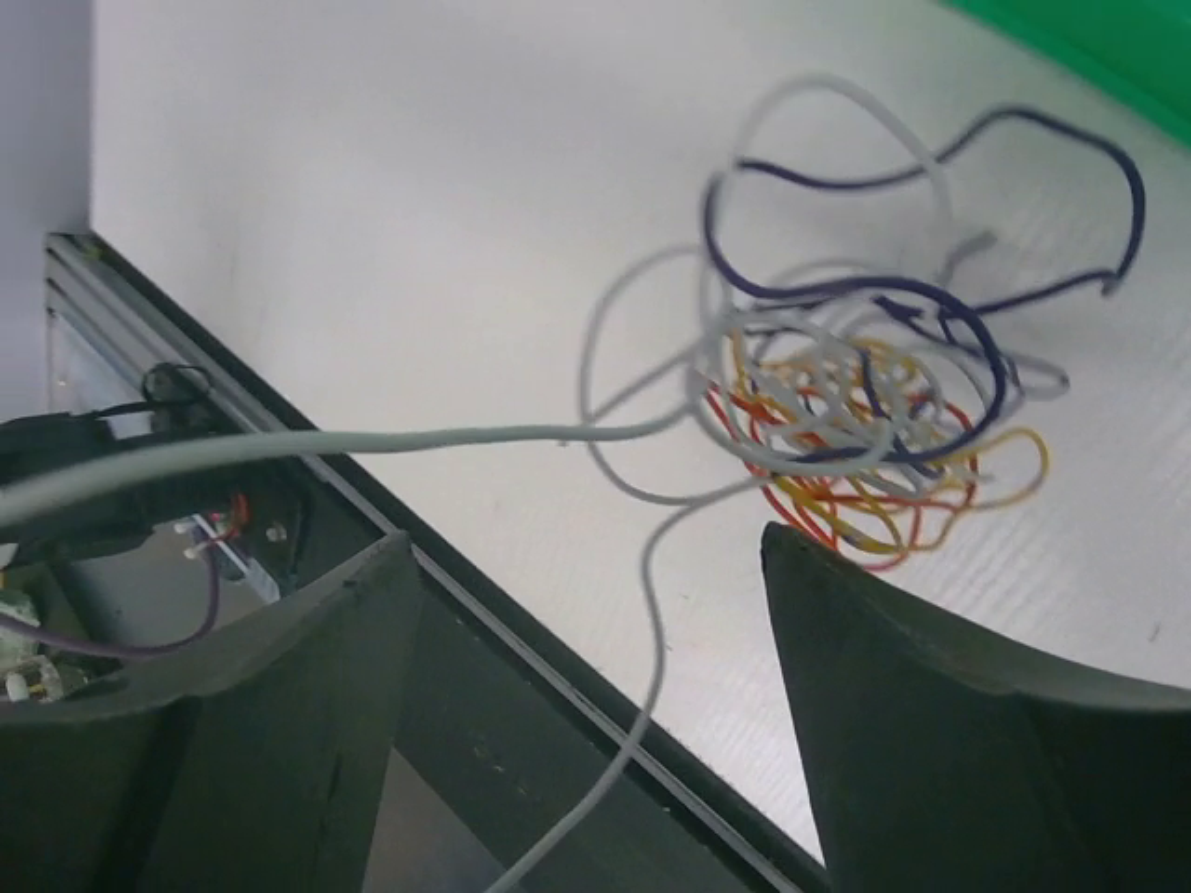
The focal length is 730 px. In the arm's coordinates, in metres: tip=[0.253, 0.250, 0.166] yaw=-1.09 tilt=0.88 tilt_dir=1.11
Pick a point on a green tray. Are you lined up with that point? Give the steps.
Green tray: pixel (1126, 45)
Spot straight below the gripper: (834, 434)
Offset right in the image ≈ 0.077 m
Offset up in the image ≈ 0.109 m
Image right, in the arm's axes = (cos(yaw), sin(yaw)) = (cos(-1.09), sin(-1.09)) = (0.462, -0.887)
Image up, in the arm's axes = (-sin(yaw), cos(yaw)) = (0.887, 0.462)
Move = offset right × image right + offset up × image up = 0.077 × (0.462, -0.887) + 0.109 × (0.887, 0.462) = (0.132, -0.018) m
Goal = tip + move = (0.253, 0.250) + (0.132, -0.018) = (0.385, 0.232) m
Length of the move = √(0.132² + (-0.018)²) = 0.133 m
Lined up (within 0.02 m)? 0.133 ≥ 0.02, so no
